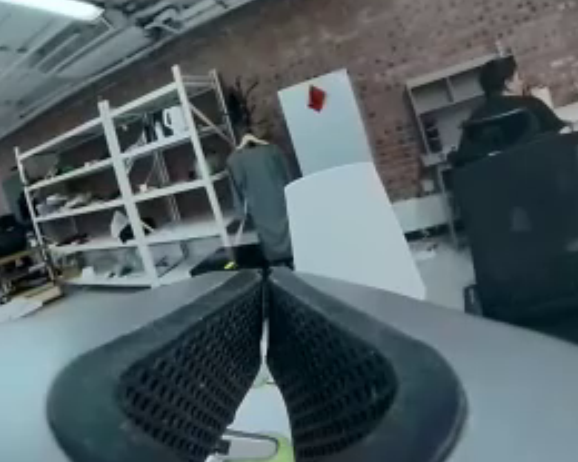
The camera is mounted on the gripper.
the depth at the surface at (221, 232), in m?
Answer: 2.789
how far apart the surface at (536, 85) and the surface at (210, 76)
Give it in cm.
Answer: 283.2
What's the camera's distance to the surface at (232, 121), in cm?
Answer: 297.3
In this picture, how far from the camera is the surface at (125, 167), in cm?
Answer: 301.9
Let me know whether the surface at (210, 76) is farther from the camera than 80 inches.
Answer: yes
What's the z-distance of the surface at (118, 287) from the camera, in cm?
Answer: 380.9
